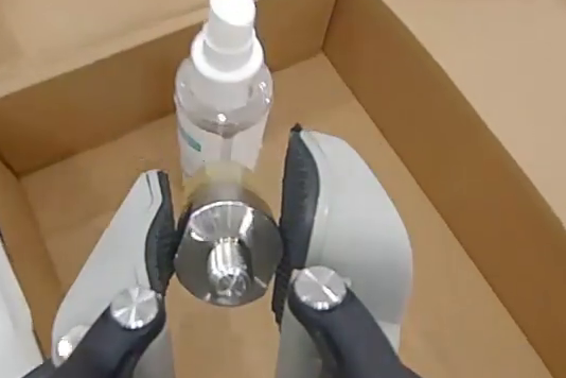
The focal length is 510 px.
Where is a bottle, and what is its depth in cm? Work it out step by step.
Position in the image: (223, 90)
Opposite edges: (175, 84), (270, 75)
Apparent span = √((270 - 175)² + (84 - 75)²) = 95 px
Actual span ≈ 3.6 cm
Distance from the camera = focal length × actual span / apparent span = 510 × 3.6 / 95 = 19.3 cm
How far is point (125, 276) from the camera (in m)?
0.098
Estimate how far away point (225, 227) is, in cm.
11.3
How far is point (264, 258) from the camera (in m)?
0.114
